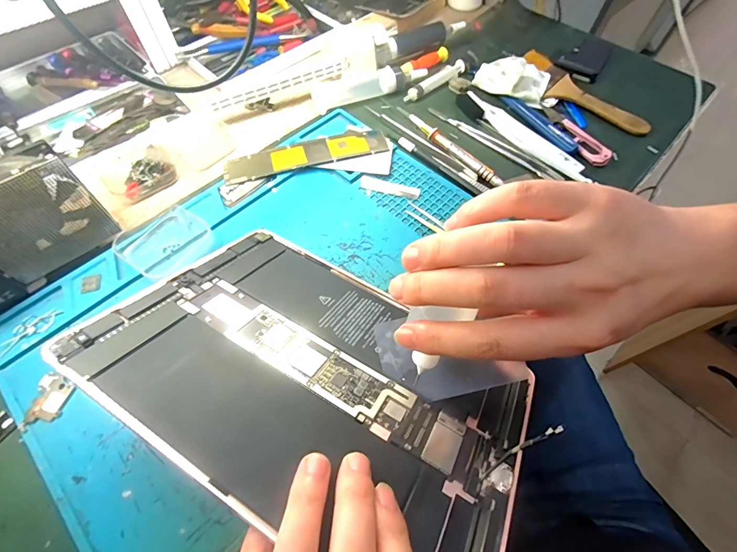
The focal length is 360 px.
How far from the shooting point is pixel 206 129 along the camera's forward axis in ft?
1.27

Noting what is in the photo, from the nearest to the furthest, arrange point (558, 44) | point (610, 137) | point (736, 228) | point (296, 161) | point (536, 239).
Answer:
point (536, 239) → point (736, 228) → point (296, 161) → point (610, 137) → point (558, 44)

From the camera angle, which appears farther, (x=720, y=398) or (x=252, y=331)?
(x=720, y=398)

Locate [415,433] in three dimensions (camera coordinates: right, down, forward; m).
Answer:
(0.027, 0.090, 0.204)

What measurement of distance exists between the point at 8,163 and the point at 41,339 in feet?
0.41

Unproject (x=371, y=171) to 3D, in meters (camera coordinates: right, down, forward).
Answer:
(0.003, -0.103, 0.353)

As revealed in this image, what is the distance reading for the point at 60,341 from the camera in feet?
0.64

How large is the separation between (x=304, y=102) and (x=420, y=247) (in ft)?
1.05

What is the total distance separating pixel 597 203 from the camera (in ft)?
0.52

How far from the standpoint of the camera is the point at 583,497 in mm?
435

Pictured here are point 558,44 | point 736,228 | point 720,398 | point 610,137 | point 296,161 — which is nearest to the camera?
point 736,228

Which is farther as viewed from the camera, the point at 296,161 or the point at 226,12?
the point at 226,12

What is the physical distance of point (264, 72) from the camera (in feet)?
1.44

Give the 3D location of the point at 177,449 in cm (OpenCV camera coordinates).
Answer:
(-9.3, 8.5, 17.5)

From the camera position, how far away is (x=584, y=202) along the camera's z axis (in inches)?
6.23

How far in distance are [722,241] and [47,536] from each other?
402mm

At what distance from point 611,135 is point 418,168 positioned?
22.2 cm

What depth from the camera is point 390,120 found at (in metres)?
0.39

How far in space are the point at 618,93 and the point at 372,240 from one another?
354 millimetres

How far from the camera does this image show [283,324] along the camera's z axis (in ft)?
0.80

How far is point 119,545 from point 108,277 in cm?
19.0

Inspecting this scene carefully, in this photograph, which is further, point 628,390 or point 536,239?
point 628,390

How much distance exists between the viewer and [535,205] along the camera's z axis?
0.522 feet
